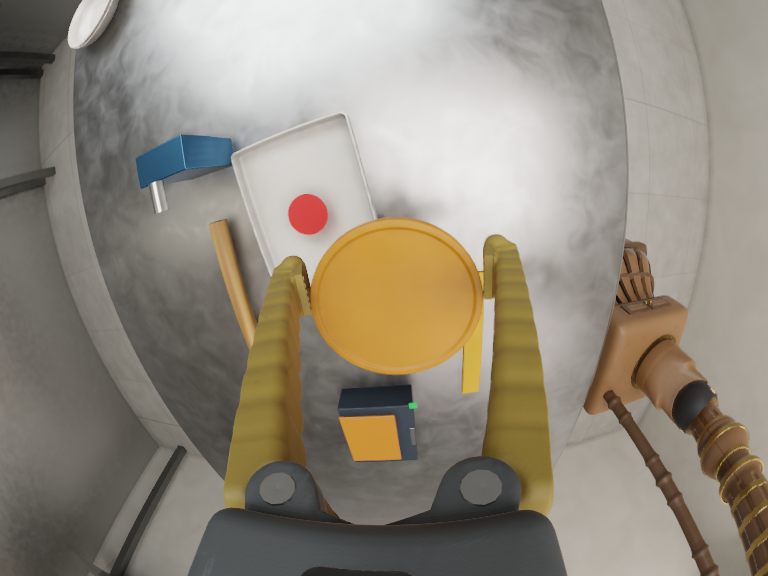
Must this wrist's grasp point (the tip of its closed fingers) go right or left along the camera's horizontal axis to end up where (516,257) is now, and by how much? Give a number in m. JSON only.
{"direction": "right", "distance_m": 0.080}

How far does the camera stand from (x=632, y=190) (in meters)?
1.063

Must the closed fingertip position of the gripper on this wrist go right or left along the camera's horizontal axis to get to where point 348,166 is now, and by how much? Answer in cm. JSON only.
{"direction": "left", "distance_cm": 5.2}

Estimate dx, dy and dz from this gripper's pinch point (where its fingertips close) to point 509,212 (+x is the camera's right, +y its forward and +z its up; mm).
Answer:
(156, 120, 83)

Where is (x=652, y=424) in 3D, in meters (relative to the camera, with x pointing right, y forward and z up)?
(2.342, 1.585, -1.191)

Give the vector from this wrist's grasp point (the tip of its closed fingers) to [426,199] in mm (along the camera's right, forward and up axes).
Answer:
(44, 119, 94)

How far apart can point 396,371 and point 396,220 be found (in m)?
0.119

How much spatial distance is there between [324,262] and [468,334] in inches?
4.60

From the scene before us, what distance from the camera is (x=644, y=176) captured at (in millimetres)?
1023

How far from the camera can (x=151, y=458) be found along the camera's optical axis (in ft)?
6.516

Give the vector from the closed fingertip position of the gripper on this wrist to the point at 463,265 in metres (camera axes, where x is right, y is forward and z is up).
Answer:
(0.045, -0.041, -0.002)

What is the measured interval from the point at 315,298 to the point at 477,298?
4.51 inches

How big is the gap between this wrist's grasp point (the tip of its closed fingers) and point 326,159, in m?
0.191

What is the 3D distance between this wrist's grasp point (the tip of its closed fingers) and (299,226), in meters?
0.174

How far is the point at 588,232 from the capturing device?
0.355m

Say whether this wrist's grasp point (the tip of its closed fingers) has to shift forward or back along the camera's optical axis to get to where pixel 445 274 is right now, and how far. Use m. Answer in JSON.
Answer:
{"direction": "back", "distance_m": 0.038}

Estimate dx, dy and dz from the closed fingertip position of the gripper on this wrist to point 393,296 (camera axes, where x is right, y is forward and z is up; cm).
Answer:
(-0.2, -3.0, -2.3)

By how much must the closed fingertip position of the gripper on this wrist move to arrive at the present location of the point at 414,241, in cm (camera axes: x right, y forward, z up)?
(1.1, -4.6, 1.3)

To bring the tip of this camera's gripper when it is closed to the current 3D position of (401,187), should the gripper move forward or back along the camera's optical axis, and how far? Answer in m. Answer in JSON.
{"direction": "forward", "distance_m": 0.114}

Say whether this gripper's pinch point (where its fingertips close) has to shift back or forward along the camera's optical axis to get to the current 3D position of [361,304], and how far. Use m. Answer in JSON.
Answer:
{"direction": "back", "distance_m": 0.026}
